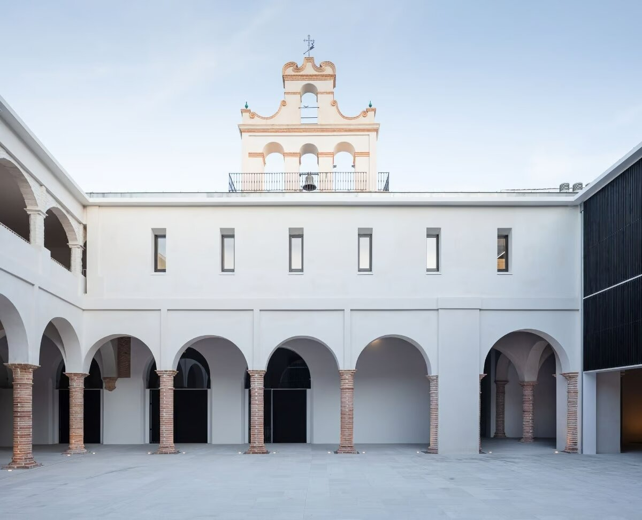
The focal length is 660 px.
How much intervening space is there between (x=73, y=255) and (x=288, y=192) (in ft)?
22.4

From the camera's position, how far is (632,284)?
657 inches

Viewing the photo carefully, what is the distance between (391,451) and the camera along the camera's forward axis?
20.1 metres

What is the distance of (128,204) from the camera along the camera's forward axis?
2044 cm

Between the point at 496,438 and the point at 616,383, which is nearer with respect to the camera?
the point at 616,383

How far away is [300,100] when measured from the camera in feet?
80.1

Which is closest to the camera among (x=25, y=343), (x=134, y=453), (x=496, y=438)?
(x=25, y=343)

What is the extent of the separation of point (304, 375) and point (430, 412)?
462 cm

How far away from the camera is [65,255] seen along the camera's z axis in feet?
81.1

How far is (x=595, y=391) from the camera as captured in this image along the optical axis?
19.7 metres

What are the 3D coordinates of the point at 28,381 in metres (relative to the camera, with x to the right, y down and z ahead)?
(-7.37, 3.06, 16.52)

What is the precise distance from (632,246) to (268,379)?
41.2 ft

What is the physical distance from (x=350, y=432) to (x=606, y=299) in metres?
8.26

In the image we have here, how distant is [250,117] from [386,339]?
948cm

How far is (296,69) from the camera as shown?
79.9 ft

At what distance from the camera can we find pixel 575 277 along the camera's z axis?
20.2 metres

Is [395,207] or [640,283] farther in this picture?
[395,207]

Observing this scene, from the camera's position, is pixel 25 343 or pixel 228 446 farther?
pixel 228 446

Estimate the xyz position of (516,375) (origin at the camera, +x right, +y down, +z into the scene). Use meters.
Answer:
(7.31, 4.32, 24.50)

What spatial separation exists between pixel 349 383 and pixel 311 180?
7523mm

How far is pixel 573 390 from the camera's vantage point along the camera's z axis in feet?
65.1

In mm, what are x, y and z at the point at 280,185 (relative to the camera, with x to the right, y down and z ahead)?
(-1484, -2716, 23766)

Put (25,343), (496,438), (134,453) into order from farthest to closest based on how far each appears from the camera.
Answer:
(496,438), (134,453), (25,343)
